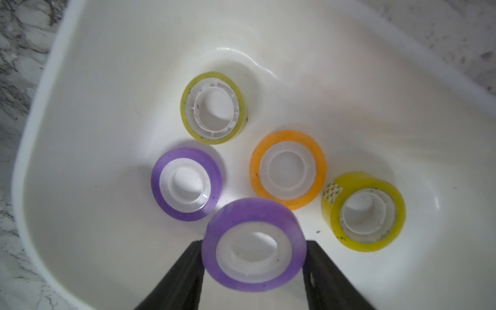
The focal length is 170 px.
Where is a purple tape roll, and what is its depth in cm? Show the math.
Position in the image: (247, 223)
Endpoints: (203, 240), (306, 248)
Apparent span = √((306 - 203)² + (248 - 240)²) = 103 px
Physical span ≈ 4.9 cm
Depth = focal length · physical span / apparent span = 170 · 4.9 / 103 = 8.1 cm
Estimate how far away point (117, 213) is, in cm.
11.4
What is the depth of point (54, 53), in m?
0.067
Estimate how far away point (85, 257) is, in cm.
9.2
